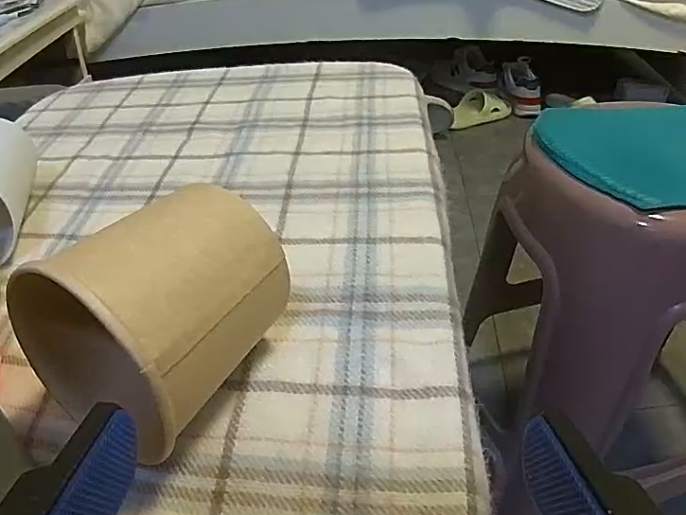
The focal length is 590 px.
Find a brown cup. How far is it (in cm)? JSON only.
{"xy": [145, 313], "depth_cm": 17.4}
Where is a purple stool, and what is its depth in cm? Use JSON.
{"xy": [624, 271], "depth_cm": 42.6}
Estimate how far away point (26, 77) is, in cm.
115.3
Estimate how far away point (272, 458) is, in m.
0.210
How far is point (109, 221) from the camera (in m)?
0.351
